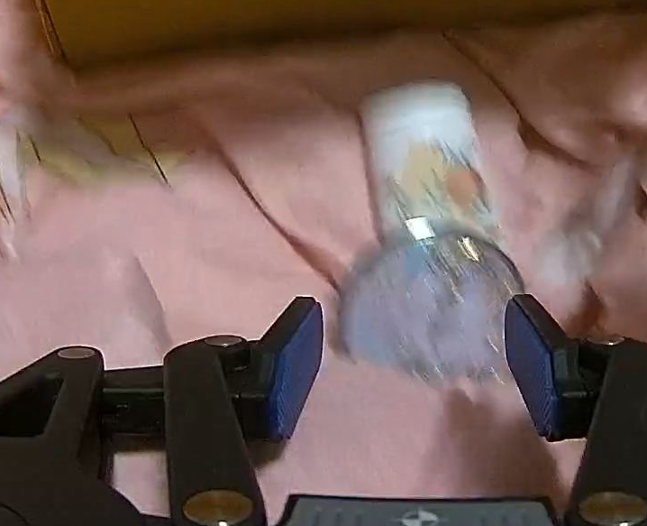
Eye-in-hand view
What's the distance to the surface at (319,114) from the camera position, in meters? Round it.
0.26 m

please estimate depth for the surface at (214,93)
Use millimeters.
248 mm

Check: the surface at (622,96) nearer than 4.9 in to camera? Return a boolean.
false

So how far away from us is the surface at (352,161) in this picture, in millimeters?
254 mm

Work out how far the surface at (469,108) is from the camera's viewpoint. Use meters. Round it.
0.28 m

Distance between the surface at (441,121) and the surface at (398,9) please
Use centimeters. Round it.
5 cm

